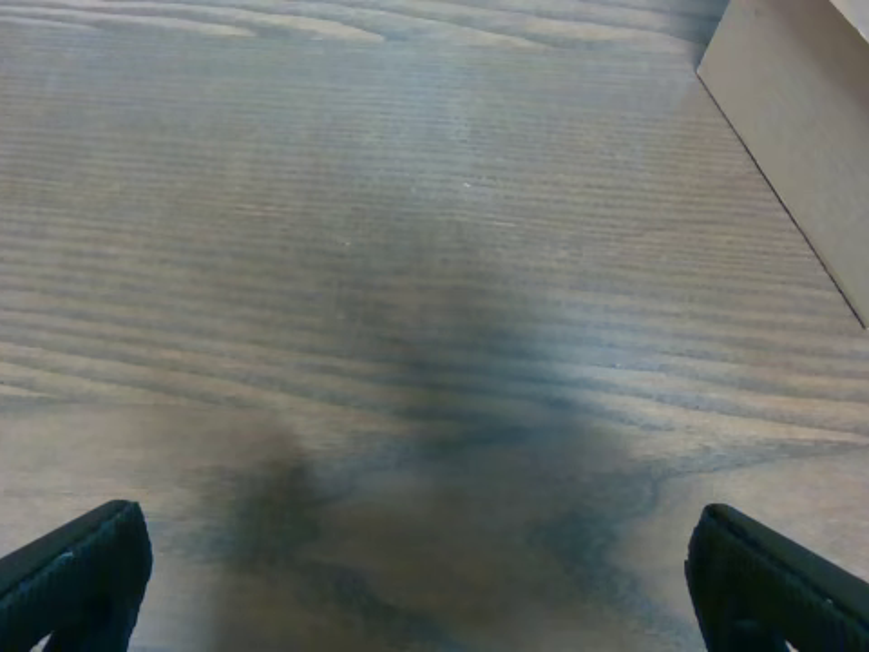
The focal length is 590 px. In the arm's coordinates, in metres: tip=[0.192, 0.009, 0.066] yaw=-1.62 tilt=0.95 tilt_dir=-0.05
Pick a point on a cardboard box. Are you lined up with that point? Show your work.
Cardboard box: at (846, 80)
Going straight down, the gripper lands at: (408, 582)
Error right in the image: about 0.139 m
Error up in the image: about 0.144 m
Image right, in the arm's axes = (cos(yaw), sin(yaw)) = (cos(-1.62), sin(-1.62)) = (-0.049, -0.999)
Image up, in the arm's axes = (-sin(yaw), cos(yaw)) = (0.999, -0.049)
Move = error right * image right + error up * image up = 0.139 * (-0.049, -0.999) + 0.144 * (0.999, -0.049) = (0.137, -0.146) m
Goal = tip + move = (0.192, 0.009) + (0.137, -0.146) = (0.329, -0.137) m
Distance to move = sqrt(0.137^2 + (-0.146)^2) = 0.200 m
Lined up (within 0.02 m)? 0.200 >= 0.02, so no
